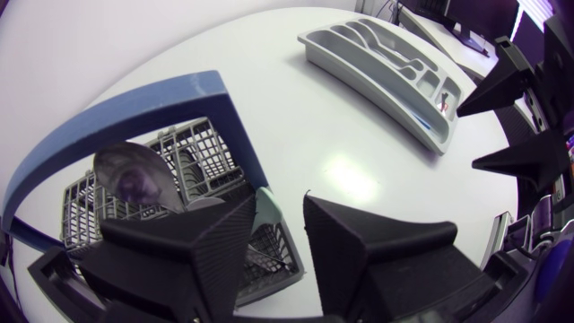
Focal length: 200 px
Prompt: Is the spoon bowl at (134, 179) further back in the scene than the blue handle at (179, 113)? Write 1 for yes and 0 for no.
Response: 1

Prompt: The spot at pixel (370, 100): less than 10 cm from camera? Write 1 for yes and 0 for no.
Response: 0

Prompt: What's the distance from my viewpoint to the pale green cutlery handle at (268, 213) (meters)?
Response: about 0.121 m

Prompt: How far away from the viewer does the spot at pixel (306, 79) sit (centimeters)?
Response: about 38.2 cm

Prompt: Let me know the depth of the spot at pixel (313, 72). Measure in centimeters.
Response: about 39.6 cm

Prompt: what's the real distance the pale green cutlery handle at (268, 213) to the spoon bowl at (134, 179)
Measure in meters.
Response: about 0.081 m

